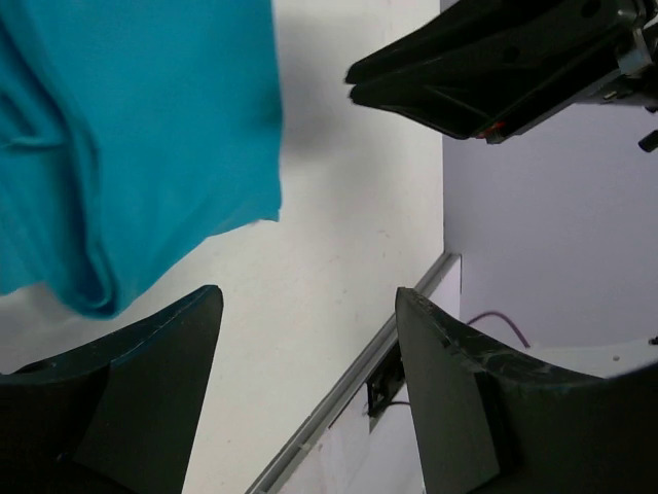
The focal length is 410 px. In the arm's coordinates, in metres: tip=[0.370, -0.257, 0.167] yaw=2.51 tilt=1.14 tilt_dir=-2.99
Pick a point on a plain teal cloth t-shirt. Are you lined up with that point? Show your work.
Plain teal cloth t-shirt: pixel (140, 105)
Spot straight below the gripper: (124, 259)
Offset right in the picture ≈ 0.014 m
Offset up in the picture ≈ 0.081 m
Picture right, in the arm's axes = (cos(yaw), sin(yaw)) = (cos(2.51), sin(2.51)) = (-0.807, 0.590)
Picture up, in the arm's axes = (-sin(yaw), cos(yaw)) = (-0.590, -0.807)
Move = offset right × picture right + offset up × picture up = 0.014 × (-0.807, 0.590) + 0.081 × (-0.590, -0.807) = (-0.059, -0.057) m
New position = tip + move = (0.370, -0.257) + (-0.059, -0.057) = (0.311, -0.314) m
Distance to move = √((-0.059)² + (-0.057)²) = 0.082 m
Lined up (within 0.02 m)? 0.082 ≥ 0.02, so no
